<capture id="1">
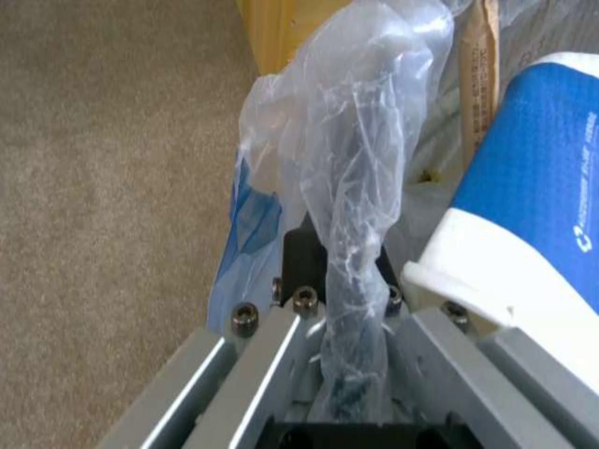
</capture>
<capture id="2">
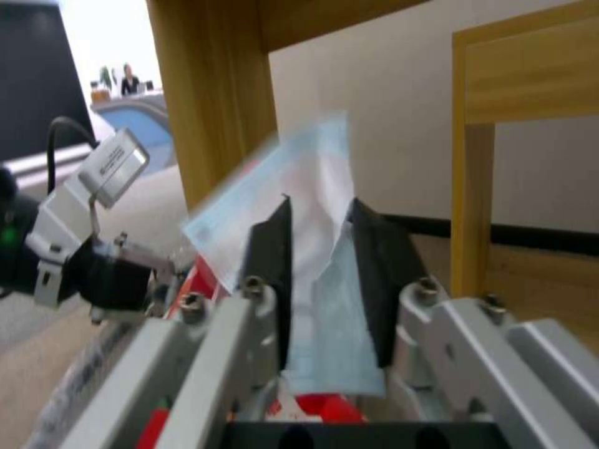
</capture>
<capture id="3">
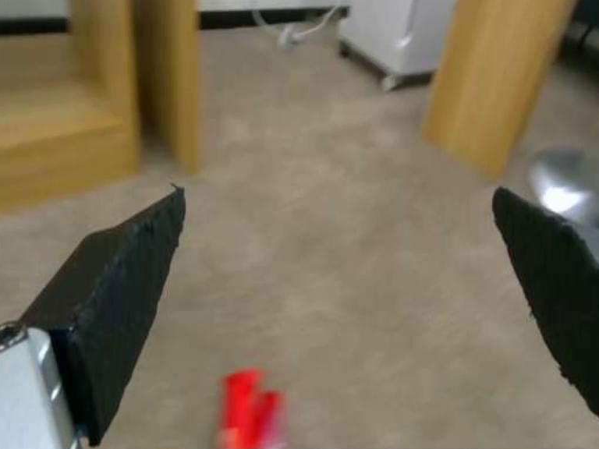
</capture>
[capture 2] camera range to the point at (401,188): 1.046 m.
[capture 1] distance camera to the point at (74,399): 0.308 m.
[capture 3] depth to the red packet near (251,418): 0.443 m.
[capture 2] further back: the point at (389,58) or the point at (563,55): The point at (389,58).
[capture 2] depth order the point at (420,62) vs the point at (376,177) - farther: The point at (376,177).
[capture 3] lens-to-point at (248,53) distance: 1.239 m.
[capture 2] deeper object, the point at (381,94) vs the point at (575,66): The point at (381,94).
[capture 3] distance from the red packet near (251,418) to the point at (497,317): 0.457 m.
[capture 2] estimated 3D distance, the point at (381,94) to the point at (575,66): 0.720 m.
